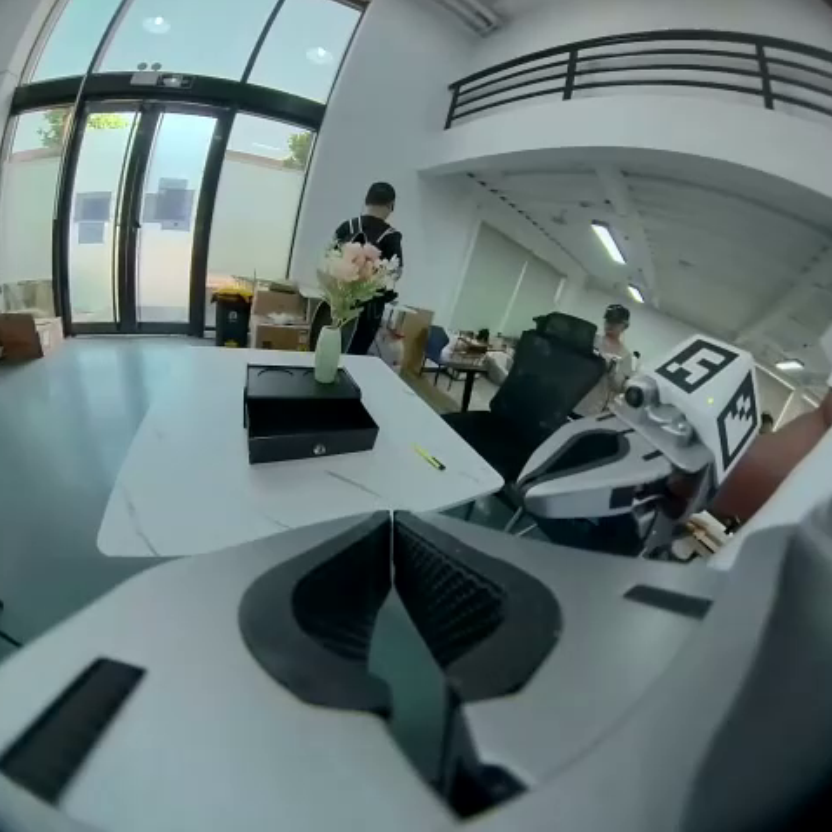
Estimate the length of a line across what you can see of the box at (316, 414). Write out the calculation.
Actual size: about 25.3 cm
Edge pixels: (244, 414), (369, 414)
Size in pixels = 369 - 244 = 125 px
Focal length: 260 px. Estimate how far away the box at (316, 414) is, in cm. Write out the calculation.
Depth = focal length * actual size / size in pixels = 260 * 25.3 / 125 = 52.6 cm
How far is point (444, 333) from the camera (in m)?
3.756
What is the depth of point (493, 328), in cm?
453.5
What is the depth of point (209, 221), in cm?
208.7
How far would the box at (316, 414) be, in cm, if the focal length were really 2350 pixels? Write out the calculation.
Depth = focal length * actual size / size in pixels = 2350 * 25.3 / 125 = 475.6 cm
